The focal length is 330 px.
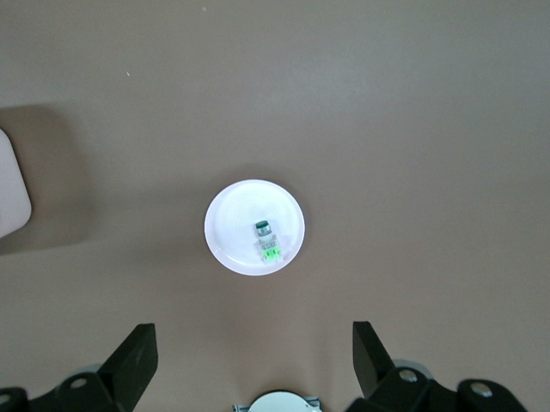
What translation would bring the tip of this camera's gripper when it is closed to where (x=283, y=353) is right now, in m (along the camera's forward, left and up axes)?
(0.533, -0.024, -0.247)

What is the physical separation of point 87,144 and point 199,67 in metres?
0.24

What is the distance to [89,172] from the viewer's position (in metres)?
0.60

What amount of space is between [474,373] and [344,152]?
57.3 cm

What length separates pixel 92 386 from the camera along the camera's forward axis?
10.2 cm

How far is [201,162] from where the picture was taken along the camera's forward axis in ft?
1.97

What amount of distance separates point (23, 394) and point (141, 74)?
566 mm

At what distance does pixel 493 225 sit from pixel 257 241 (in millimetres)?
461

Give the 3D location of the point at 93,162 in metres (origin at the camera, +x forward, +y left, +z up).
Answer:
(0.595, 0.331, 0.081)

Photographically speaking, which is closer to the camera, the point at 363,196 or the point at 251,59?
the point at 251,59

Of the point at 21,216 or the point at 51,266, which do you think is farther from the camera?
the point at 51,266

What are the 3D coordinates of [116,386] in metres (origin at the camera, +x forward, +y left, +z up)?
(0.113, 0.055, -0.062)

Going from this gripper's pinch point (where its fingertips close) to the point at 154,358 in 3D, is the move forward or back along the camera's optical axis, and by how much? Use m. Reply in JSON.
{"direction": "back", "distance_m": 0.018}

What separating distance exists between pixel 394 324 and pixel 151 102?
0.64 meters

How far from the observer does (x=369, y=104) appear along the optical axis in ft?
1.92

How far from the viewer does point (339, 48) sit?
0.56m

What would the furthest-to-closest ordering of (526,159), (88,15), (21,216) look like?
(526,159) > (21,216) > (88,15)

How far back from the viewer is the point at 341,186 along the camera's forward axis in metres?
0.62

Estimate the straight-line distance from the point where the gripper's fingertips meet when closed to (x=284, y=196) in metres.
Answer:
0.45

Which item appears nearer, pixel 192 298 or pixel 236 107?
pixel 236 107

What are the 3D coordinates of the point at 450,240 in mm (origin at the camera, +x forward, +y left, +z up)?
(648, -341, -66)

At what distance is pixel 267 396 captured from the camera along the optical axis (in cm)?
70.6

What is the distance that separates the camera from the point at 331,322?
0.68 m

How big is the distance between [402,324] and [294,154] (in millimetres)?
418

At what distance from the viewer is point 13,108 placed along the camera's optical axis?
0.57m

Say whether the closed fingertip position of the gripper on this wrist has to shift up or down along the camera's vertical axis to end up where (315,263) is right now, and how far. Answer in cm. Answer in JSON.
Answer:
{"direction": "down", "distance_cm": 4.9}

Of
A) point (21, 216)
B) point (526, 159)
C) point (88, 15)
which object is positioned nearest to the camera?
point (88, 15)
